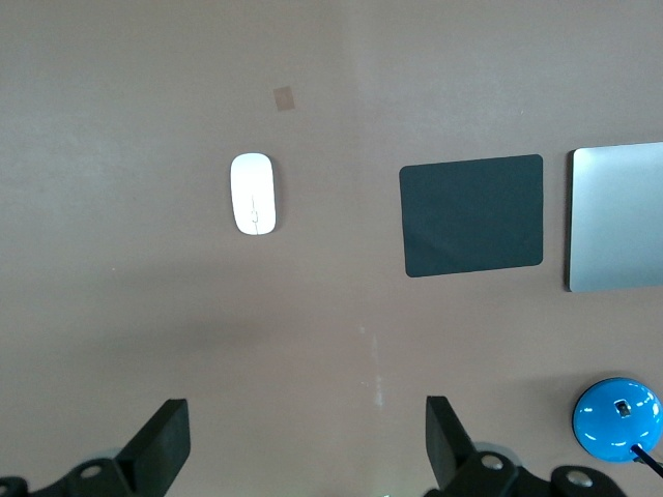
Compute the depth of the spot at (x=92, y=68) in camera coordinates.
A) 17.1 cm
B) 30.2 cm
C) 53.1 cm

C

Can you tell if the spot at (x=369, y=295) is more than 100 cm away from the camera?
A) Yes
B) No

B

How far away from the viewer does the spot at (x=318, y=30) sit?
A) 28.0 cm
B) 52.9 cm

B

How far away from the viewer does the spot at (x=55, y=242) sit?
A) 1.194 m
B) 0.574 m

B

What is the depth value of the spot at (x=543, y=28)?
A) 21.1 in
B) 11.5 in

A

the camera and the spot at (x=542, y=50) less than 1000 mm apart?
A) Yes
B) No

A

